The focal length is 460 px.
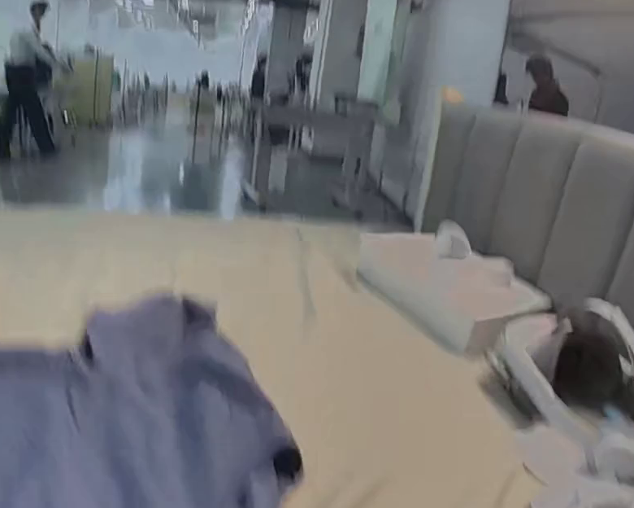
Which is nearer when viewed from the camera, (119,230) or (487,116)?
(119,230)

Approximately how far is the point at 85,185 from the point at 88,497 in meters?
3.661

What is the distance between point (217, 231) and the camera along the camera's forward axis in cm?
96.4

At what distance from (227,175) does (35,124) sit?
280.6cm

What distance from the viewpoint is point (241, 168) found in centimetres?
463.5

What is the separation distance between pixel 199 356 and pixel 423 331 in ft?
1.147

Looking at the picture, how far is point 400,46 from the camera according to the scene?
3864 mm

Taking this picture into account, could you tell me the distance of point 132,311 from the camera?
545 millimetres

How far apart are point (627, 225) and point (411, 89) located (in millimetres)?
3552

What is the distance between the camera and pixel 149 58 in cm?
639.7

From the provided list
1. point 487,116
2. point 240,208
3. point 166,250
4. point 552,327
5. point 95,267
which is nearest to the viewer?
point 552,327

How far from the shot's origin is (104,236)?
2.747ft

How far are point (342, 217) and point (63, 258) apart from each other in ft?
9.329

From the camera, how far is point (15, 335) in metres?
0.466

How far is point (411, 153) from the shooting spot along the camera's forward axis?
3.787 m

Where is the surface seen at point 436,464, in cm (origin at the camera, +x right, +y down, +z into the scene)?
(12.0, 19.5, 40.7)

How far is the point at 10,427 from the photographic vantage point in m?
0.331

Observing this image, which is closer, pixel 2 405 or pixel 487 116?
pixel 2 405

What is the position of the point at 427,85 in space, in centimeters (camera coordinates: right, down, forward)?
(89.3, -134.4, 352.3)

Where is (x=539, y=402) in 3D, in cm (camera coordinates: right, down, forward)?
(26.1, 15.7, 48.0)

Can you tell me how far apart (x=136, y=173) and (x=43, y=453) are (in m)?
4.027

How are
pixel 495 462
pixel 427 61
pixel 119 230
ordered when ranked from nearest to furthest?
pixel 495 462 < pixel 119 230 < pixel 427 61

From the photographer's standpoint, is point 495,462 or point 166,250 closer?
point 495,462
